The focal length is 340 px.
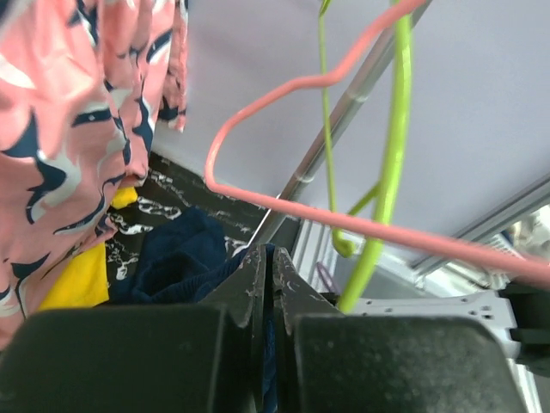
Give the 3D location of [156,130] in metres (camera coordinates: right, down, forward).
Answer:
(-0.253, -0.168, 0.707)

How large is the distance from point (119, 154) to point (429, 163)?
19.71 inches

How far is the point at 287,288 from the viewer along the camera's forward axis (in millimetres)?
93

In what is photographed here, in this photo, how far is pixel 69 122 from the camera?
0.810ft

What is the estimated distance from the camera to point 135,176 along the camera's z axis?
1.554ft

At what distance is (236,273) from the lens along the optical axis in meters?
0.107

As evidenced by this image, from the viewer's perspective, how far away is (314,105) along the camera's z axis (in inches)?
22.92

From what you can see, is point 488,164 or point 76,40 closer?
point 76,40

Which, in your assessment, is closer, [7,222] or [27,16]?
[27,16]

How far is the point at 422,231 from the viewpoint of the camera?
0.708m

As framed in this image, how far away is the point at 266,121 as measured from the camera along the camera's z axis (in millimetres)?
632

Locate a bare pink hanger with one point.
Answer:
[344,222]

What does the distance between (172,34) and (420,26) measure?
1.226ft

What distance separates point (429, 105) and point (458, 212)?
0.241 m

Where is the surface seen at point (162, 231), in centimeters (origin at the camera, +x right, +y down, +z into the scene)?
(-19.3, 3.6, 57.0)

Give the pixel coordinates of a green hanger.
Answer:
[391, 154]

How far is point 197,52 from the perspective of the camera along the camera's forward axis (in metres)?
0.573

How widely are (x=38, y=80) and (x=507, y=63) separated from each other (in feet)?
1.775

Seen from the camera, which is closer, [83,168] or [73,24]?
[73,24]
